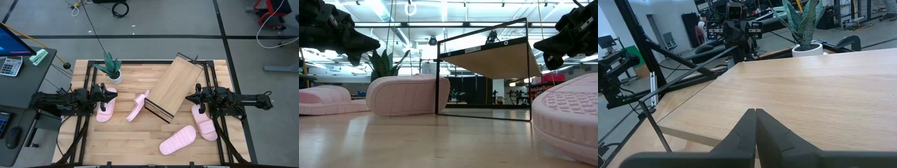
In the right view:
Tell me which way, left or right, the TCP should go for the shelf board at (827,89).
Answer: From what I can see, right.
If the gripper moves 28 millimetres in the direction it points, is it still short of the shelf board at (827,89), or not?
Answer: Yes
